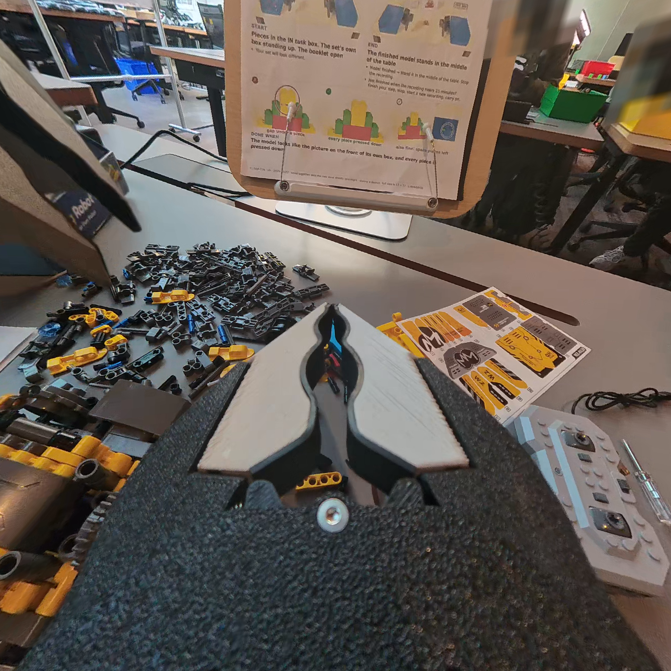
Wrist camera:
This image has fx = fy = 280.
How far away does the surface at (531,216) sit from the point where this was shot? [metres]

1.598 metres

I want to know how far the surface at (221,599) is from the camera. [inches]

1.6 inches

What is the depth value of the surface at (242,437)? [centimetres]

7.0 centimetres

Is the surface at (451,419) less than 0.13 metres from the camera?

Yep

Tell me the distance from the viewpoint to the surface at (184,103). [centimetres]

385.6 centimetres

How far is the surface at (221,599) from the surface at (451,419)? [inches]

2.4 inches

